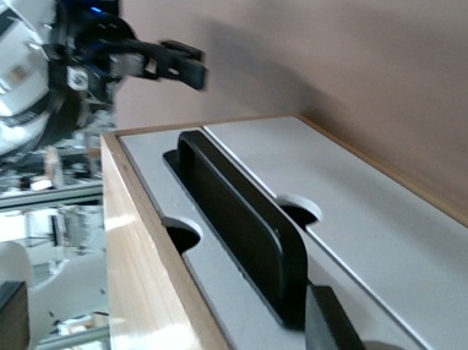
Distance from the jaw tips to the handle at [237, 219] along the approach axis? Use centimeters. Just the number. 11.6
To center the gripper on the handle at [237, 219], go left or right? right
